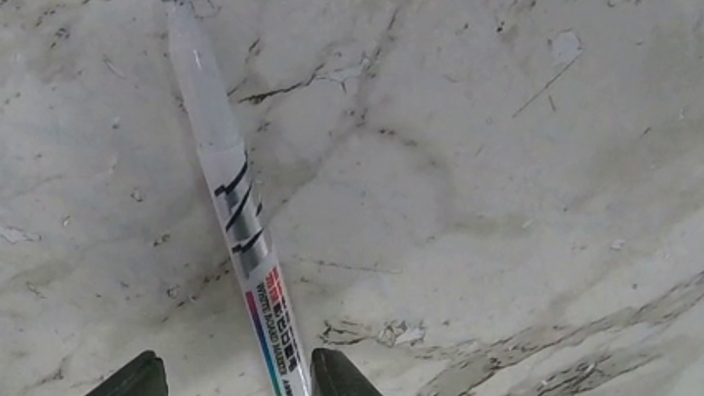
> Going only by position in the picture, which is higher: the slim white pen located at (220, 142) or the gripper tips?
the slim white pen located at (220, 142)
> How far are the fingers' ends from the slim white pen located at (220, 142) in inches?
approximately 2.0 inches
